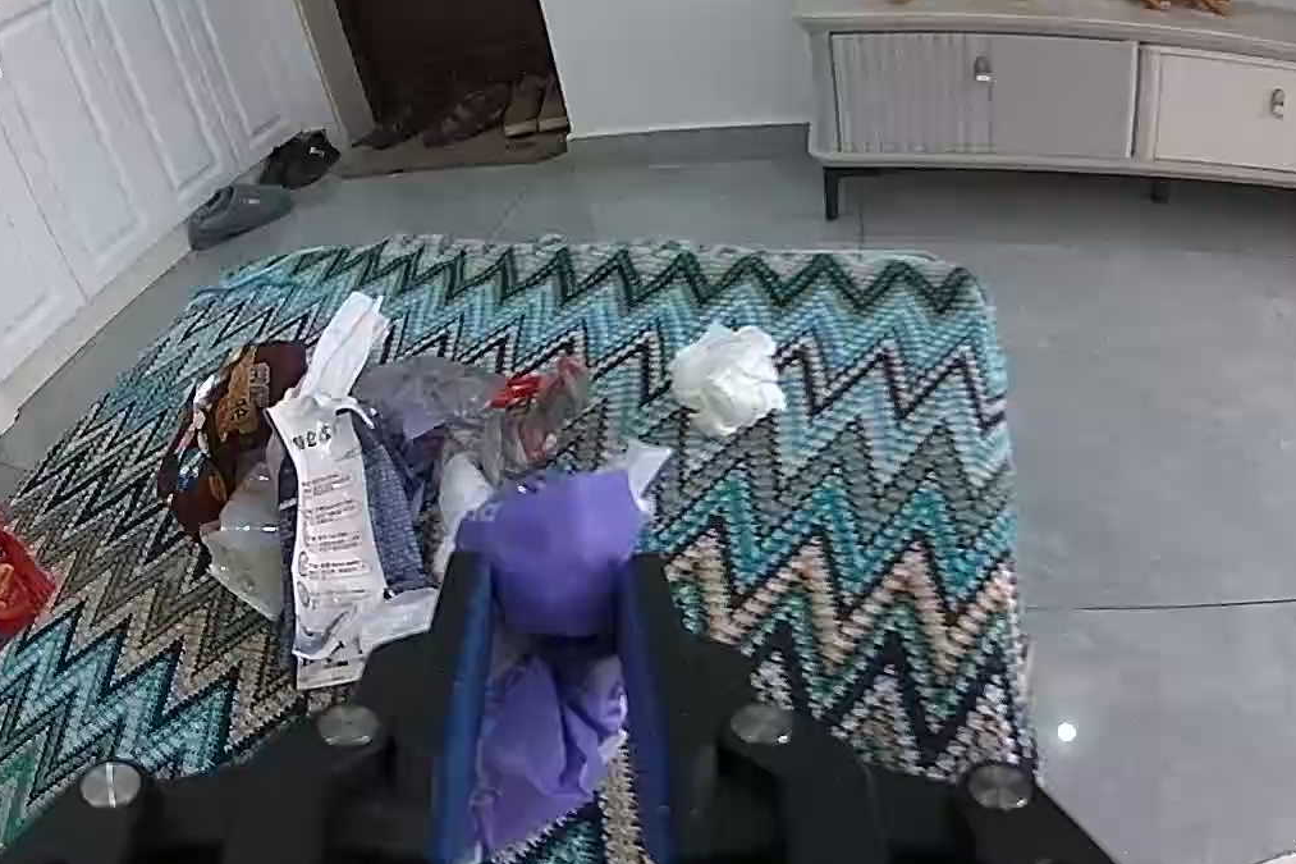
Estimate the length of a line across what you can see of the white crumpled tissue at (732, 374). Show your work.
True span ≈ 5.3 cm
Endpoints: (677, 404), (775, 352)
Span in pixels = sqrt((775 - 677)^2 + (404 - 352)^2) = 111 px
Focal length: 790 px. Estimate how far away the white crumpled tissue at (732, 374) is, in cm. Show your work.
Distance = focal length * true span / span in pixels = 790 * 5.3 / 111 = 37.7 cm
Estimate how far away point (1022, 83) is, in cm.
112.6
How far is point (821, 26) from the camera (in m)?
1.198
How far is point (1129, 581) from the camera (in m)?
0.681
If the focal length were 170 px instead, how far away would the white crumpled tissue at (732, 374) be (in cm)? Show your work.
Distance = focal length * true span / span in pixels = 170 * 5.3 / 111 = 8.1 cm
